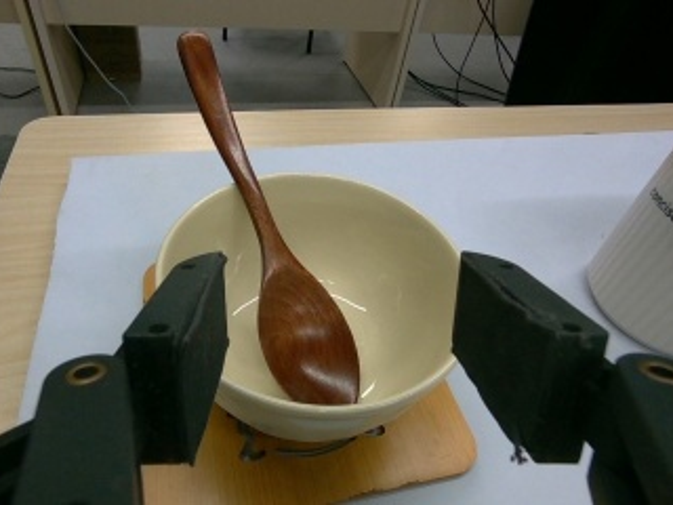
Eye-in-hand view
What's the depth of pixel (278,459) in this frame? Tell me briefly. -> Depth: 185 millimeters.
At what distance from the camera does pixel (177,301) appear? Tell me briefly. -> Roughly 79 millimeters from the viewpoint.
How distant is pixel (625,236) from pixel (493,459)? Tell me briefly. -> Around 144 millimeters, point to point.
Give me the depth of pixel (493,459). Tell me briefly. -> Estimated at 205 millimeters.
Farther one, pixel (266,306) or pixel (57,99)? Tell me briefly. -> Pixel (57,99) is deeper.
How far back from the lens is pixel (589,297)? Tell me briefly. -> I'd estimate 287 millimeters.
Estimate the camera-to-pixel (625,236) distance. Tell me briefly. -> Roughly 260 millimeters.
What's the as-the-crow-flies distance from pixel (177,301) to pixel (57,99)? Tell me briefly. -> It comes to 1721 millimeters.
